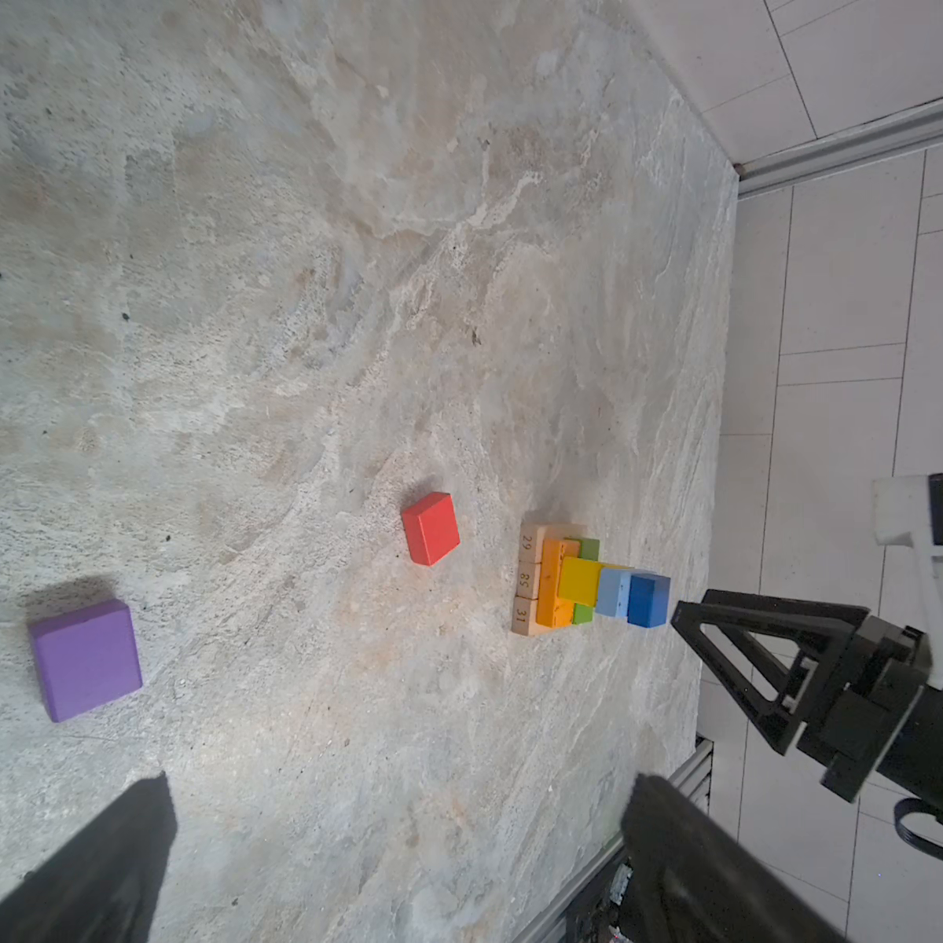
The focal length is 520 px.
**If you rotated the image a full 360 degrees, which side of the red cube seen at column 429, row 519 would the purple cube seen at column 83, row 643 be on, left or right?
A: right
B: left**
B

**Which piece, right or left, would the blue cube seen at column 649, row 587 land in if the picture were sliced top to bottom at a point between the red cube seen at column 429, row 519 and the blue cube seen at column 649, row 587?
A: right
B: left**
A

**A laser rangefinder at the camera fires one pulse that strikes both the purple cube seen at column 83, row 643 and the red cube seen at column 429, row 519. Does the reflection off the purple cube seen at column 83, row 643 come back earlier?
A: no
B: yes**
B

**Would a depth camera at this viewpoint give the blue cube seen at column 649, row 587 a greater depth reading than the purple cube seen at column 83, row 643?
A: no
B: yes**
B

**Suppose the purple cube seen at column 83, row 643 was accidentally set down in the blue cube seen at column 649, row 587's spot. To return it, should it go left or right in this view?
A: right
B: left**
B

